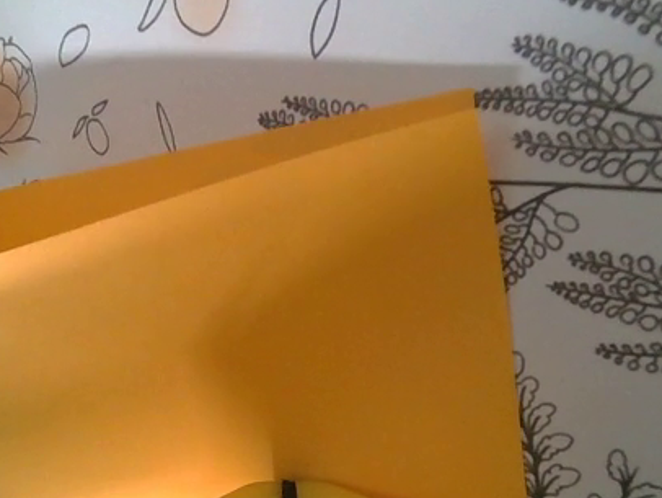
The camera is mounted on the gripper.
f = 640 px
Operator: I'd like the distance from the camera to the spot at (193, 213). A rough figure will do.
Robot: 78 mm
Operator: I want to know how far the paper near (230, 320) is from the camera. A rough figure will do.
Robot: 82 mm
Operator: Let me know the depth of the spot at (326, 7). A rough figure will do.
Robot: 74 mm
Operator: nearer the camera? the spot at (20, 222) or the spot at (545, 325)
Robot: the spot at (545, 325)
